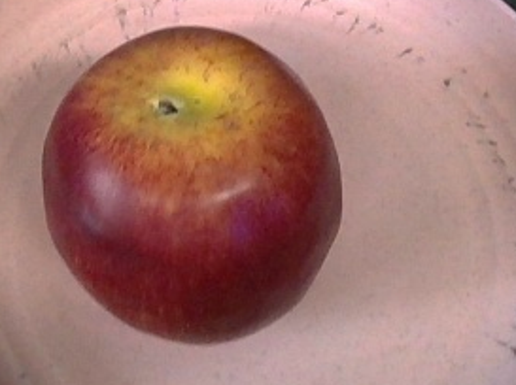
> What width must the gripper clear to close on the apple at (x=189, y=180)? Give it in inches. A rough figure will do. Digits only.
3
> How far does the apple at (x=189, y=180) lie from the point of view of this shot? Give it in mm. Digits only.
166
